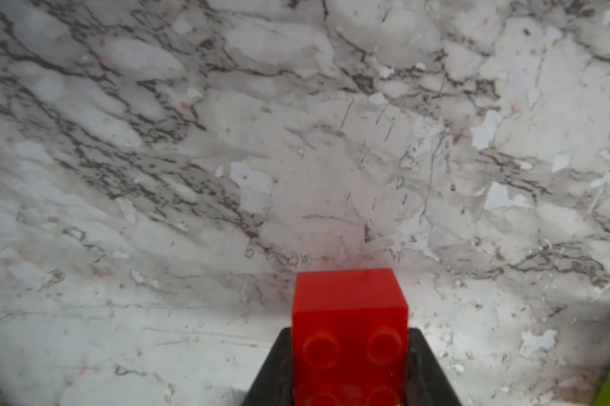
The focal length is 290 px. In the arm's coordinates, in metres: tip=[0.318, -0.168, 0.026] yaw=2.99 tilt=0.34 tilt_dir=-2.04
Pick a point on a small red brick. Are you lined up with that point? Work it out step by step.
Small red brick: pixel (350, 316)
Where the gripper would land: (344, 340)
Error right in the picture ≈ 0.000 m
Error up in the picture ≈ 0.018 m
Picture right, in the arm's axes = (cos(yaw), sin(yaw)) = (cos(2.99), sin(2.99)) = (-0.989, 0.151)
Picture up, in the arm's axes = (-sin(yaw), cos(yaw)) = (-0.151, -0.989)
Move = error right · picture right + error up · picture up = 0.000 · (-0.989, 0.151) + 0.018 · (-0.151, -0.989) = (-0.003, -0.018) m
Goal = tip + move = (0.318, -0.168) + (-0.003, -0.018) = (0.315, -0.186) m
Length of the move = √((-0.003)² + (-0.018)²) = 0.018 m
Lined up (within 0.02 m)? 0.018 < 0.02, so yes
